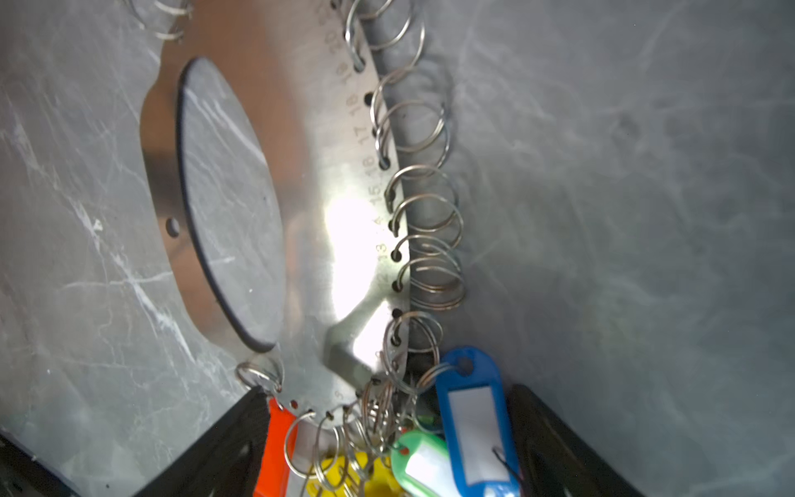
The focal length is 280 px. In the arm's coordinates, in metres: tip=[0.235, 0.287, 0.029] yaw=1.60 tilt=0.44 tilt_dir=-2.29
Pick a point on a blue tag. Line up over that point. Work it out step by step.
Blue tag: at (473, 421)
Spot straight below the gripper: (389, 389)
Error right in the picture ≈ 0.028 m
Error up in the picture ≈ 0.000 m
Picture right, in the arm's axes = (cos(yaw), sin(yaw)) = (cos(1.60), sin(1.60)) = (-0.029, 1.000)
Picture up, in the arm's axes = (-sin(yaw), cos(yaw)) = (-1.000, -0.029)
Move = error right × picture right + error up × picture up = 0.028 × (-0.029, 1.000) + 0.000 × (-1.000, -0.029) = (-0.001, 0.028) m
Target = tip + move = (0.235, 0.287) + (-0.001, 0.028) = (0.234, 0.315) m
Length of the move = √((-0.001)² + 0.028²) = 0.028 m
Already lined up (within 0.02 m)? 0.028 ≥ 0.02, so no
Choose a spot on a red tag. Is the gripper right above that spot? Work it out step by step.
Red tag: at (275, 447)
Spot straight below the gripper: (389, 389)
Error right in the picture ≈ -0.046 m
Error up in the picture ≈ -0.031 m
Picture right, in the arm's axes = (cos(yaw), sin(yaw)) = (cos(1.60), sin(1.60)) = (-0.029, 1.000)
Picture up, in the arm's axes = (-sin(yaw), cos(yaw)) = (-1.000, -0.029)
Move = error right × picture right + error up × picture up = -0.046 × (-0.029, 1.000) + (-0.031) × (-1.000, -0.029) = (0.032, -0.045) m
Target = tip + move = (0.235, 0.287) + (0.032, -0.045) = (0.267, 0.242) m
Length of the move = √(0.032² + (-0.045)²) = 0.055 m
Lined up (within 0.02 m)? 0.055 ≥ 0.02, so no
